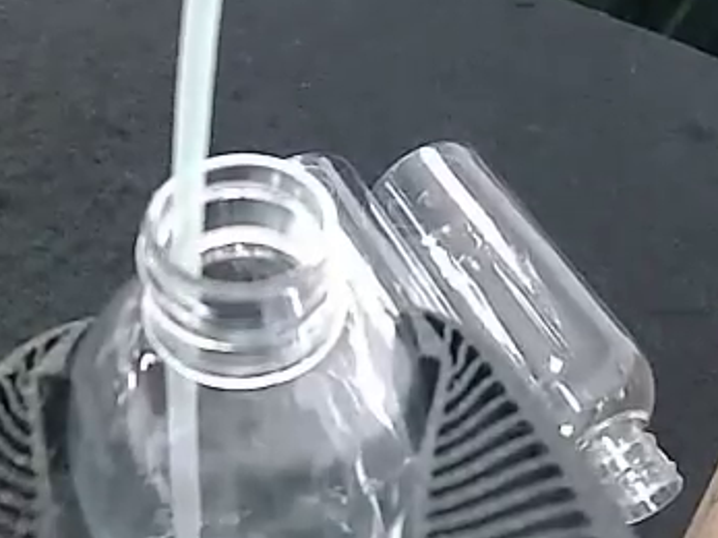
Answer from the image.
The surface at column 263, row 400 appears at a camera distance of 10.8cm.
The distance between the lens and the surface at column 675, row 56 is 39.3cm.
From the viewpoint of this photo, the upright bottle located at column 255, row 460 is 11.0cm away.
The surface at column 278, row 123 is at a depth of 32.5cm.
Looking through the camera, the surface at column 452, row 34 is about 38.1cm away.
